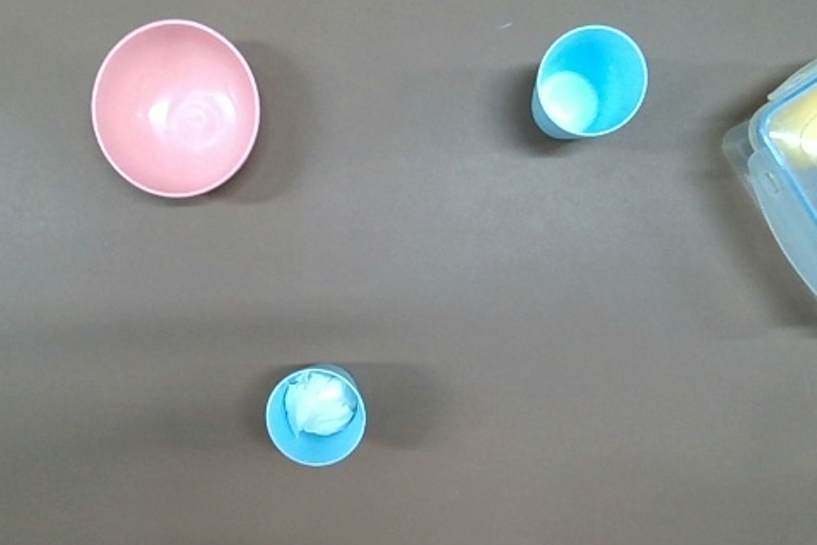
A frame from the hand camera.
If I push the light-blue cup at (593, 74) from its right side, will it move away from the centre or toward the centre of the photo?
toward the centre
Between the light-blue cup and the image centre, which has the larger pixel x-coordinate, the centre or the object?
the object
